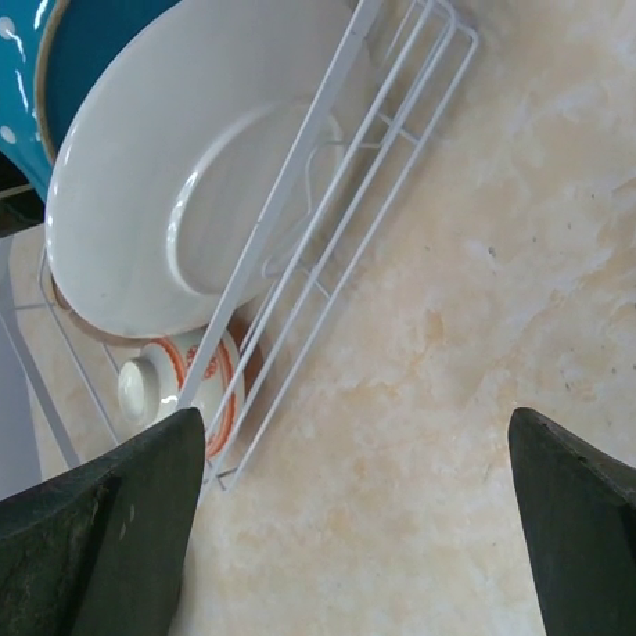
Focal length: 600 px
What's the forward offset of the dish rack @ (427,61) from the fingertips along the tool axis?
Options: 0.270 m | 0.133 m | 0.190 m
0.270 m
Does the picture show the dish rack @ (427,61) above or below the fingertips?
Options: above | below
above
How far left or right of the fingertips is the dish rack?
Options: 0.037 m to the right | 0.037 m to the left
0.037 m to the right
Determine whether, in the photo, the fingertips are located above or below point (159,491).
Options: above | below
above
